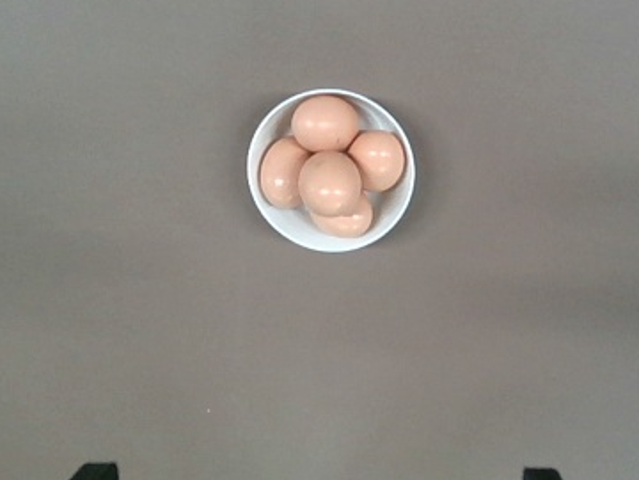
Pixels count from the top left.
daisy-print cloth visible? No.
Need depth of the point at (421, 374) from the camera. 59cm.
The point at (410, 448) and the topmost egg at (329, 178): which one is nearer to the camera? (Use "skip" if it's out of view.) The topmost egg at (329, 178).
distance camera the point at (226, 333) 60cm.
